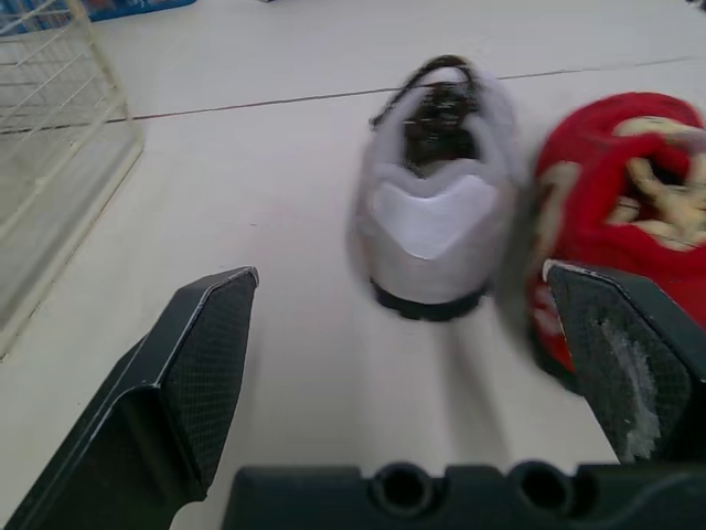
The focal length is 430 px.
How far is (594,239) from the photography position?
0.401ft

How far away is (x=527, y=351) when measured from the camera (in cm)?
15.8

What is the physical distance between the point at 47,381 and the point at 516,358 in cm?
18.1

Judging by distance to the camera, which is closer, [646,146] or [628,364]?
[628,364]

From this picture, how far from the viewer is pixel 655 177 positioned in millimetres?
131

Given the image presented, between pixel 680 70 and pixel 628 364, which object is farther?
pixel 680 70

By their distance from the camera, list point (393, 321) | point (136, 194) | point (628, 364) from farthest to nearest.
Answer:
point (136, 194)
point (393, 321)
point (628, 364)

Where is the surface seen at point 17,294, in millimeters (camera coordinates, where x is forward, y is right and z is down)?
(198, -157, 13)

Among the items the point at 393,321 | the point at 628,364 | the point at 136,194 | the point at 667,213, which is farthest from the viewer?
the point at 136,194

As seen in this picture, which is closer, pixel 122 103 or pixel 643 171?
pixel 643 171

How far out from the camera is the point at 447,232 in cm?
14.5

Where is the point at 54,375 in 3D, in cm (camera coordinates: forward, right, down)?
(16.9, -11.9, 4.3)

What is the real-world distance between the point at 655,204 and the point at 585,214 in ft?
0.063

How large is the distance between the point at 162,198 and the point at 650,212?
0.221 meters

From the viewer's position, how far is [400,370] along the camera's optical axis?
15.7 centimetres

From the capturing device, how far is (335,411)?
0.148m

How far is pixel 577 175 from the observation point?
14.1cm

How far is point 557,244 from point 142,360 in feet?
0.400

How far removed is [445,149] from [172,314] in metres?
0.117

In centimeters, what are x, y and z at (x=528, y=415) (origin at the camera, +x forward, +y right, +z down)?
(14.3, 5.8, 5.0)

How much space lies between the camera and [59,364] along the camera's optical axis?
17.2cm

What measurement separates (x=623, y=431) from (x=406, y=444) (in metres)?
0.080

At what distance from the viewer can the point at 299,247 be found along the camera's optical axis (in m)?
0.199
